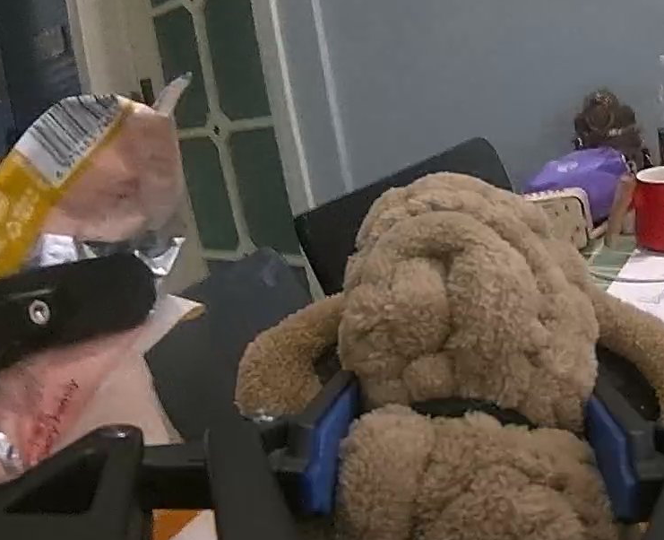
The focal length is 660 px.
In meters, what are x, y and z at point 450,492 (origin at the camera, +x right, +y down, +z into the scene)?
(0.018, 0.036, 0.104)

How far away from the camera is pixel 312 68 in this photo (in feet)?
4.208

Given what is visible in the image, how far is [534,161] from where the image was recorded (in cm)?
106.8

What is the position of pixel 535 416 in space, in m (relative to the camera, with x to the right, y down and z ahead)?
(0.036, 0.027, 0.115)

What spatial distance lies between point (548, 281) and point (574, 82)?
95.3 centimetres

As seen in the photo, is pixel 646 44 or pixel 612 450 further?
pixel 646 44

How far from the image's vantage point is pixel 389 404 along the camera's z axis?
12.3cm

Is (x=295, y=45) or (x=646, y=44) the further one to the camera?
(x=295, y=45)

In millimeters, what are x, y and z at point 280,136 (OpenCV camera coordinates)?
(-112, -274, 1389)

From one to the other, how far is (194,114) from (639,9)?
119.4cm

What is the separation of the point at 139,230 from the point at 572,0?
0.959 m

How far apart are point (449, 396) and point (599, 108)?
2.910 ft

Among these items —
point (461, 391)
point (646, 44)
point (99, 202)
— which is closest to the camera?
point (461, 391)

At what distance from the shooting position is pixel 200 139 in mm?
1758

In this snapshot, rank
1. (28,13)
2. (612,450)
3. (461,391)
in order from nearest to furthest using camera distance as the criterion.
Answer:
(612,450) → (461,391) → (28,13)

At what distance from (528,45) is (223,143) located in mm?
912

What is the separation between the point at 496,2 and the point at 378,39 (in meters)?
0.244

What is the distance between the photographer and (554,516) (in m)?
0.097

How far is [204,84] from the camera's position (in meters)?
1.673

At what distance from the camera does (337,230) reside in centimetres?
74.6

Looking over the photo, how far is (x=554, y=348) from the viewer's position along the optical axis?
0.121 metres

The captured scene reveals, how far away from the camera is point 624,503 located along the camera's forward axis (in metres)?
0.090

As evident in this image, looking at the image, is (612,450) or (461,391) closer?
(612,450)
